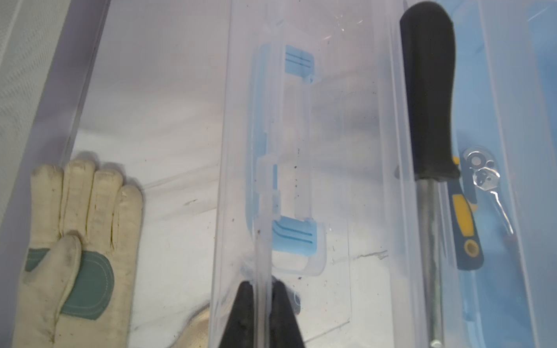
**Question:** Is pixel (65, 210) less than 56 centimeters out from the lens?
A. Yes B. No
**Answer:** A. Yes

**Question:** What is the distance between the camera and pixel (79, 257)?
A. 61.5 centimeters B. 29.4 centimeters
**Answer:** B. 29.4 centimeters

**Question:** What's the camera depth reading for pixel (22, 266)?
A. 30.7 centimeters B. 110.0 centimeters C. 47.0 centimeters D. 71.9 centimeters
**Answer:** A. 30.7 centimeters

